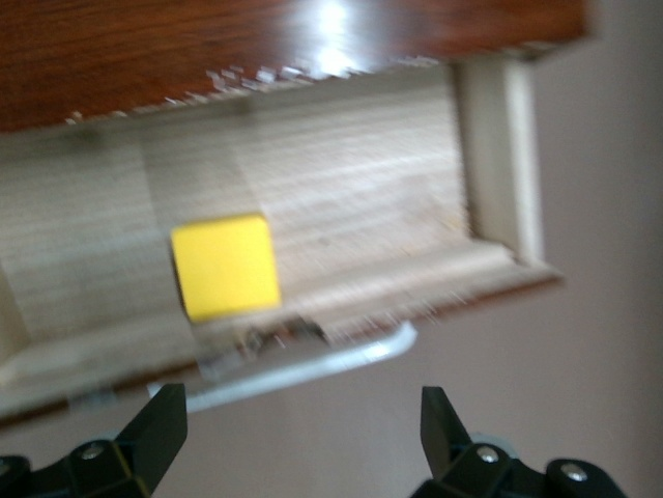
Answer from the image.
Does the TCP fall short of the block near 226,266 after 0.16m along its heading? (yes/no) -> No
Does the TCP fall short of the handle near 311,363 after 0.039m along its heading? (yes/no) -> Yes
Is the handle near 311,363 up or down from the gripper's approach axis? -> Down
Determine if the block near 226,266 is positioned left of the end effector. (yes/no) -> Yes
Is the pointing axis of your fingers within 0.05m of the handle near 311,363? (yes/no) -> Yes
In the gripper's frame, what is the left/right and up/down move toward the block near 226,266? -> 0.050m to the left, 0.043m up
